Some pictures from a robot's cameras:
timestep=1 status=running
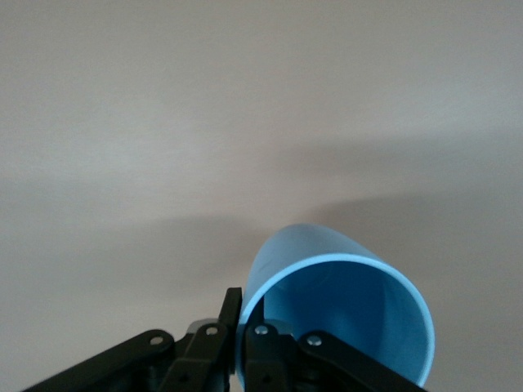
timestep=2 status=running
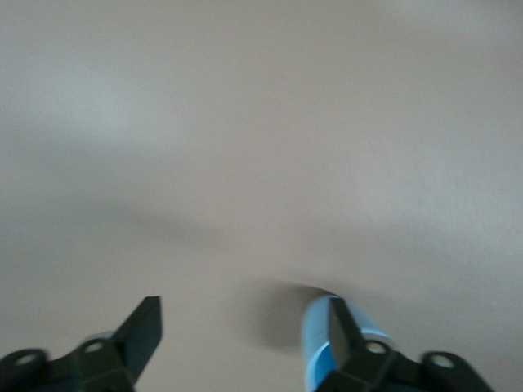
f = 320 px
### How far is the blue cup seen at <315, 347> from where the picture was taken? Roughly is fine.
About 25 cm.

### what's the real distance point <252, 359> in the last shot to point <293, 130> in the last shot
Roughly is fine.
Somewhere around 25 cm.

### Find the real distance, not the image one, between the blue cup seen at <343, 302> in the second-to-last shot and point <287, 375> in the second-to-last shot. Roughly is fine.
That's roughly 13 cm.

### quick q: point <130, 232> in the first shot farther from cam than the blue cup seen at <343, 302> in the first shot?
yes

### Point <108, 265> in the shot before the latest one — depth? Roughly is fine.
About 30 cm from the camera.

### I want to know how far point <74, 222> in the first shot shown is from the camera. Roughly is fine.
The camera is 30 cm from point <74, 222> in the first shot shown.

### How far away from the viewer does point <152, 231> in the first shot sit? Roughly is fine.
That's 30 cm.

